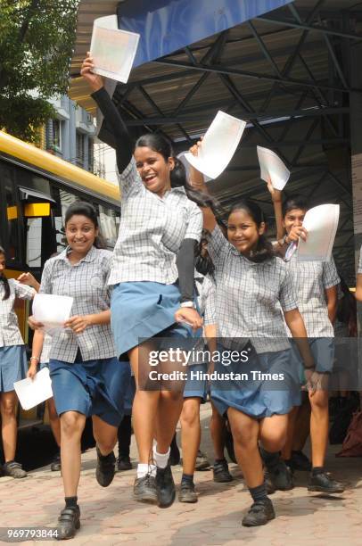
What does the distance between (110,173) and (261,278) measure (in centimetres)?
4367

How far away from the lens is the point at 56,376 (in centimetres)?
595

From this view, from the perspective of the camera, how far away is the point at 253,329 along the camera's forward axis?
19.3 ft

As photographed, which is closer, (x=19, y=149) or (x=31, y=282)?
(x=31, y=282)

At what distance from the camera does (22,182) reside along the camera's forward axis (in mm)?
10328

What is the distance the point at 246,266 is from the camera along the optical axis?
6.01m

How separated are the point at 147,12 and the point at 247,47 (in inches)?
99.2

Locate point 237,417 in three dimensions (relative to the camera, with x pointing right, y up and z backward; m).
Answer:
(0.32, -0.83, -5.78)

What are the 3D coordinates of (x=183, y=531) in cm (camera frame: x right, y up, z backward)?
(1, -151, -590)

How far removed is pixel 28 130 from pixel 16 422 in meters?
15.4

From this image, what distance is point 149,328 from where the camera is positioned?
5.08 meters

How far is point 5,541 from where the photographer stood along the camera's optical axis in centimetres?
564

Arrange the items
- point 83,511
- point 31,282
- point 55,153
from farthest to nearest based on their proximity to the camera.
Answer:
point 55,153 > point 31,282 > point 83,511

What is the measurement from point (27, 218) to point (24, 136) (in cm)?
1381

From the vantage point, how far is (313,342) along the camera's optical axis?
23.0 ft

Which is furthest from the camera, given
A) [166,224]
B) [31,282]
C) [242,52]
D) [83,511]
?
[242,52]

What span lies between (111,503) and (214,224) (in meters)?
2.35

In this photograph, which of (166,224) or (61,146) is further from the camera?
(61,146)

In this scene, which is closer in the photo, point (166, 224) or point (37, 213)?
point (166, 224)

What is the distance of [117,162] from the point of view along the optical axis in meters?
5.37

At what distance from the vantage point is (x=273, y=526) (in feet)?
19.2

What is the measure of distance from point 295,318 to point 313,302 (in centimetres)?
97

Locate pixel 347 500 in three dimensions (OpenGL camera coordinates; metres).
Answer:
(1.09, -1.49, -6.61)
